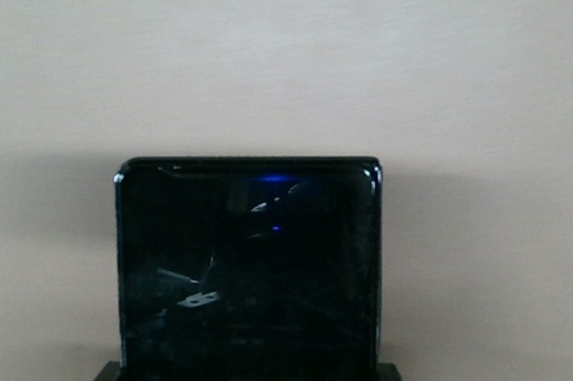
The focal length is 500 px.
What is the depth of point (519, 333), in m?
0.180
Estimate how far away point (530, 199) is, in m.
0.172
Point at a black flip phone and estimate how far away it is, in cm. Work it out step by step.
Location: (247, 255)
Edge pixels: (120, 327), (378, 327)
Apparent size = 378 − 120 = 258 px
Real size ≈ 6.8 cm
Distance from the camera = focal length × real size / apparent size = 500 × 6.8 / 258 = 13.2 cm
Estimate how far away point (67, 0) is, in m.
0.161
